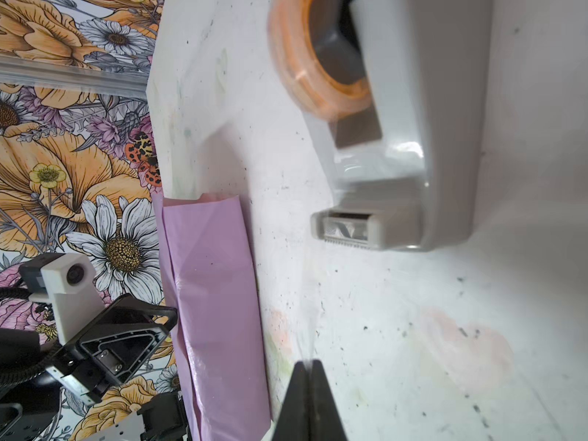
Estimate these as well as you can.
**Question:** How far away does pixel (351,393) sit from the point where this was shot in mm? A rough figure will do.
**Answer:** 163 mm

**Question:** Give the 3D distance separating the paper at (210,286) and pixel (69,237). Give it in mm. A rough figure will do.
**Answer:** 706 mm

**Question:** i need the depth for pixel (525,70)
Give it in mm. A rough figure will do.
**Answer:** 72 mm

